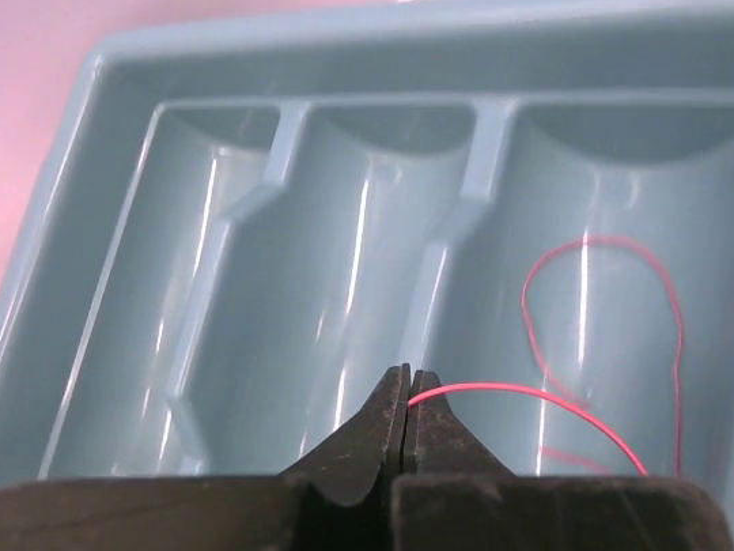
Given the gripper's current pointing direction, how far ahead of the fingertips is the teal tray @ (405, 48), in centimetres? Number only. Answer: 16
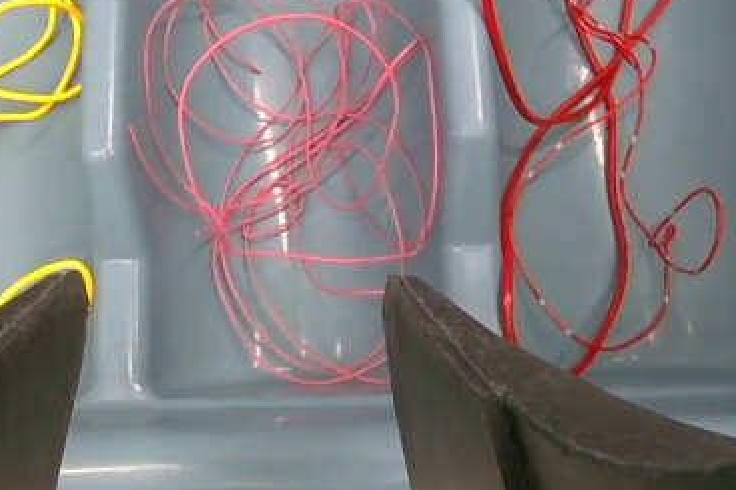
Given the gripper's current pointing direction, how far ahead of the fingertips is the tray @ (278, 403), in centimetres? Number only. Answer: 3
